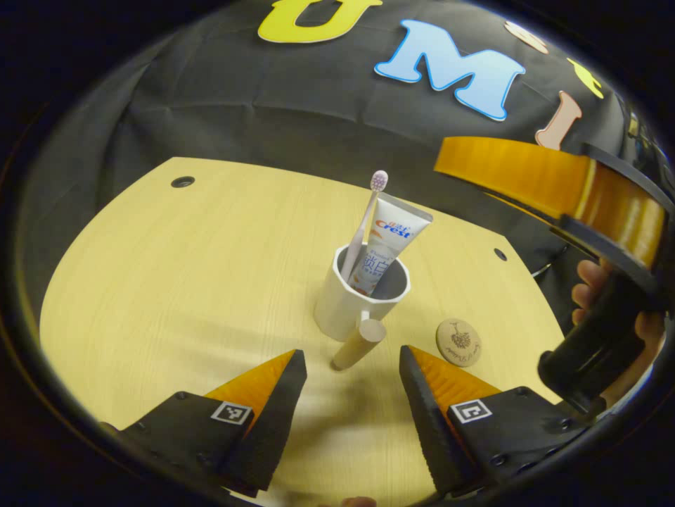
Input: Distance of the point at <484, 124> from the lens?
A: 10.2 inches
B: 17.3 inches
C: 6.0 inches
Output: B: 17.3 inches
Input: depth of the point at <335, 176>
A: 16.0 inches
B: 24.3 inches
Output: B: 24.3 inches
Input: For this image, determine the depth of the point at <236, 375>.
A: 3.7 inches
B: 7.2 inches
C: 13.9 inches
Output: B: 7.2 inches
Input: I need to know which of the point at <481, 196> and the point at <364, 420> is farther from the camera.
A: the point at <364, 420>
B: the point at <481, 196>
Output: B: the point at <481, 196>
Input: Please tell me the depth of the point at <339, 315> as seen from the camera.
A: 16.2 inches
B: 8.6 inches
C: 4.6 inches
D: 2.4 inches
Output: B: 8.6 inches
